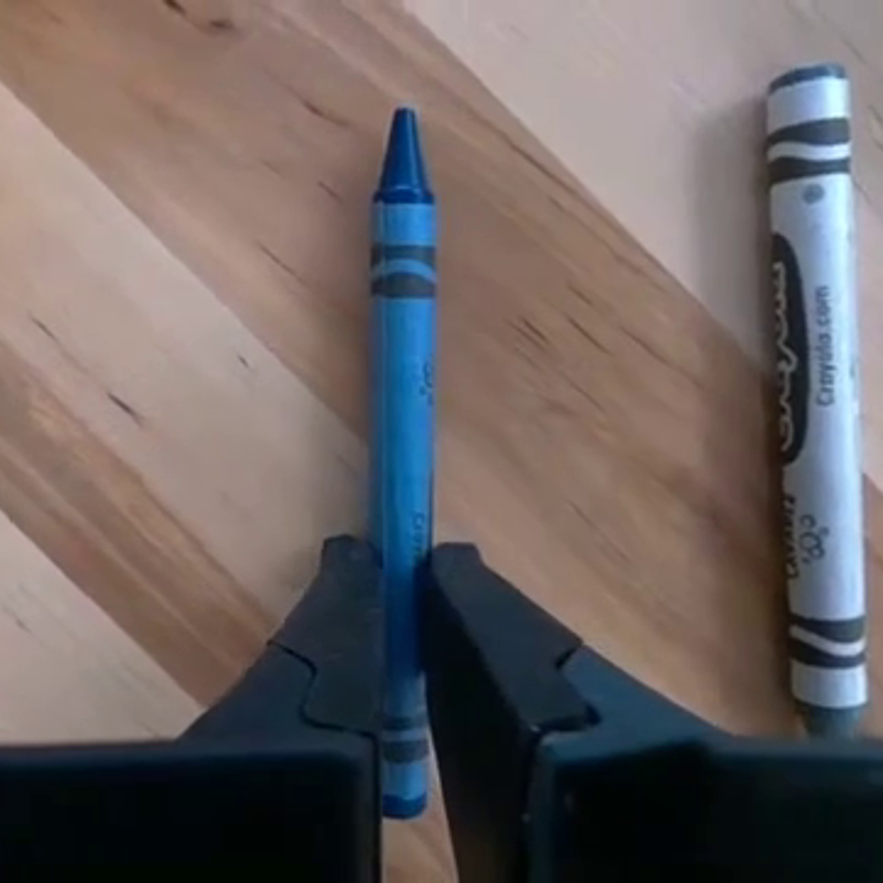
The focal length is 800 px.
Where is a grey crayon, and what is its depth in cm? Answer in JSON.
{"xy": [815, 396], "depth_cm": 9.0}
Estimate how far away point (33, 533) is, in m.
0.104
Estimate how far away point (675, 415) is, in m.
0.095
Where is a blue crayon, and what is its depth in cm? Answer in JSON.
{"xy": [398, 347], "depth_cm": 9.1}
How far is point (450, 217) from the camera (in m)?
0.094
